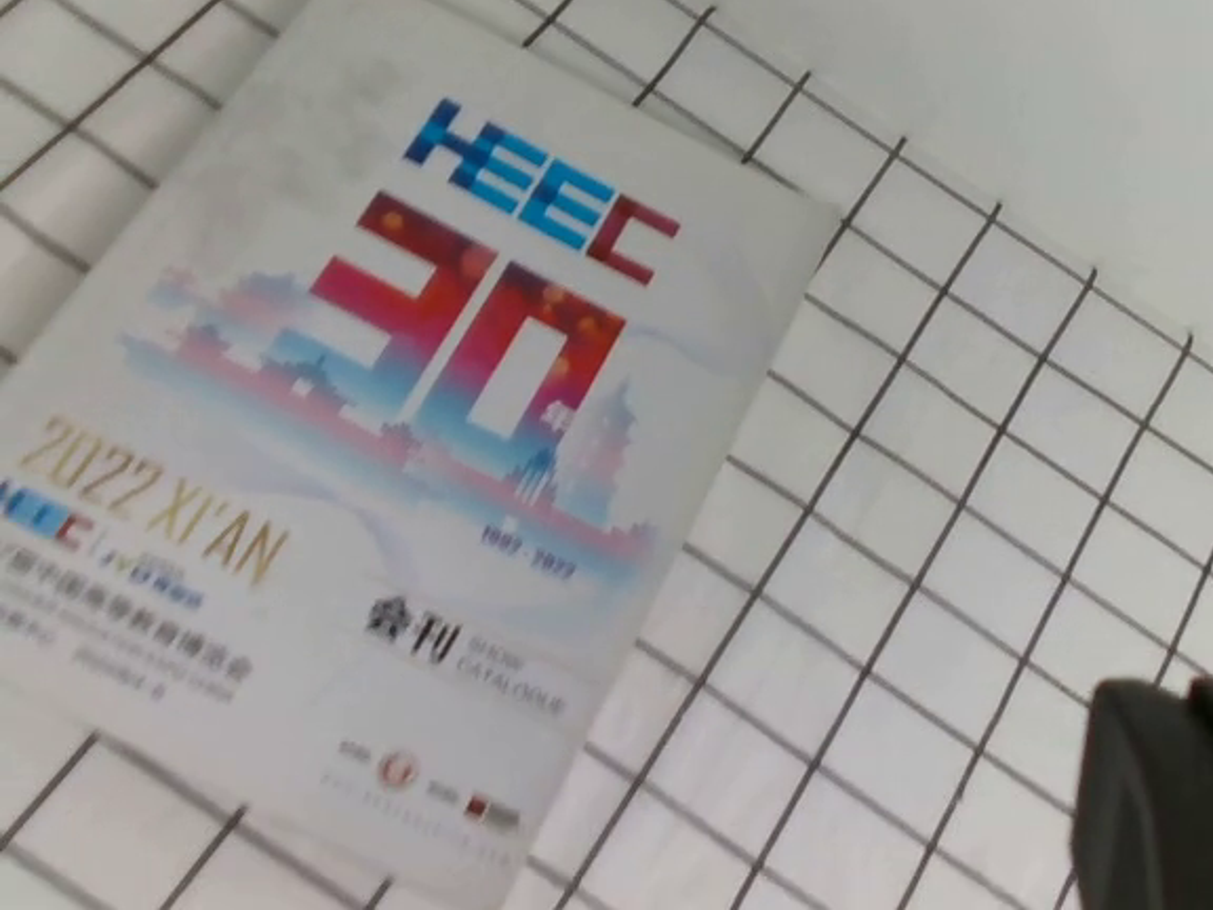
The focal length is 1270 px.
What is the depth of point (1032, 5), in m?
0.462
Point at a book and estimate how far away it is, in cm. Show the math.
Location: (399, 426)
Opposite edges: (184, 776), (546, 64)
Span in pixels = sqrt((546 - 184)**2 + (776 - 64)**2) = 799 px
Physical span ~ 29.0 cm
Depth = focal length * physical span / span in pixels = 1270 * 29.0 / 799 = 46.1 cm
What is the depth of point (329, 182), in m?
0.458
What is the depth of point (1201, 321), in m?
0.545
